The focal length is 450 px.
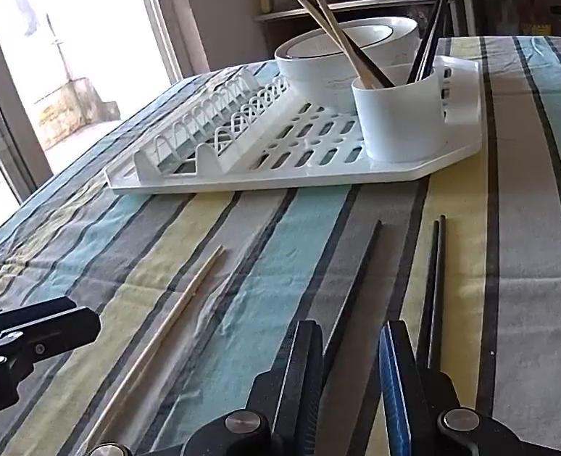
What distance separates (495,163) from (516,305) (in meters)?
0.148

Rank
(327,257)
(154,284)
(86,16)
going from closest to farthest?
(327,257) < (154,284) < (86,16)

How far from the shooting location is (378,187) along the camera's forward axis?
328 millimetres

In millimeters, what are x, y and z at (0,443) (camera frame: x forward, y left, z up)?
(218, 184, -134)

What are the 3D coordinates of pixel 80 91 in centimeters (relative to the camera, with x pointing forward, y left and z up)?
(348.5, 177.5, 115.5)

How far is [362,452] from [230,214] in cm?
22.9

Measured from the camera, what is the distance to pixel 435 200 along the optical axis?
0.969 ft

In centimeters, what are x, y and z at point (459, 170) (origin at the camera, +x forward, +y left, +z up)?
(31.7, -13.5, 4.4)

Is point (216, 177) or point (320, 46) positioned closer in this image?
point (216, 177)

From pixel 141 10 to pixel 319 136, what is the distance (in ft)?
4.001

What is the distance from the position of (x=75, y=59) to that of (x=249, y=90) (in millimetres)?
3210

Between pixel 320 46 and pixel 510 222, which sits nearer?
pixel 510 222

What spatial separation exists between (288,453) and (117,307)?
0.254 meters

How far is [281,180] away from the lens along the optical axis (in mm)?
347

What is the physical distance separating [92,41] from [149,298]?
3.203 m

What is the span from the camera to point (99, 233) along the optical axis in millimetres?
396

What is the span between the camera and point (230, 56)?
143.3cm

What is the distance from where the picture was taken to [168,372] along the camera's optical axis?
0.777ft

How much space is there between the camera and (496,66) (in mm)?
480

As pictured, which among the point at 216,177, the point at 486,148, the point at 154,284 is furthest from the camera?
the point at 216,177

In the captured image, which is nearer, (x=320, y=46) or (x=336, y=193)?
(x=336, y=193)

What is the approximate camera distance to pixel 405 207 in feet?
0.979

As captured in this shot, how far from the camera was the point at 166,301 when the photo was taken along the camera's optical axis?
29.0cm
